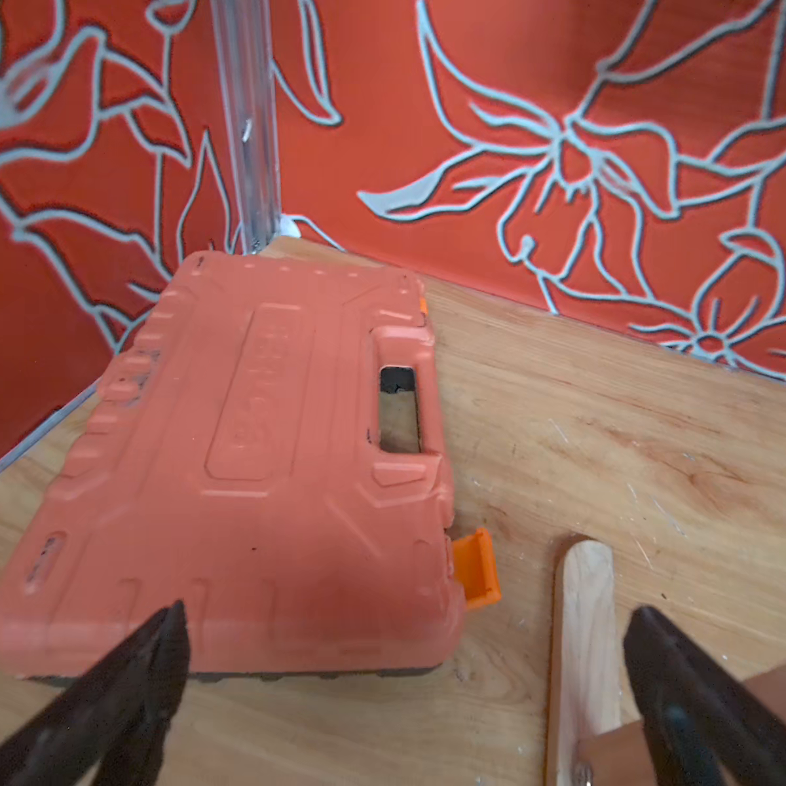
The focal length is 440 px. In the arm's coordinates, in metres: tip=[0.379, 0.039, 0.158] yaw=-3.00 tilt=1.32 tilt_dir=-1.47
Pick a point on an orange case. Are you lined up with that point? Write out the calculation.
Orange case: at (228, 495)
Where the gripper would land if lowered straight down: (360, 768)
Gap right in the picture ≈ -0.072 m
Gap up in the picture ≈ 0.083 m
Picture right, in the arm's axes = (cos(yaw), sin(yaw)) = (cos(-3.00), sin(-3.00)) = (-0.990, -0.141)
Picture up, in the arm's axes = (-sin(yaw), cos(yaw)) = (0.141, -0.990)
Move = gap right × picture right + gap up × picture up = -0.072 × (-0.990, -0.141) + 0.083 × (0.141, -0.990) = (0.083, -0.072) m
Goal = tip + move = (0.379, 0.039) + (0.083, -0.072) = (0.462, -0.033) m
Length of the move = √(0.083² + (-0.072)²) = 0.110 m
Lined up (within 0.02 m)? 0.110 ≥ 0.02, so no
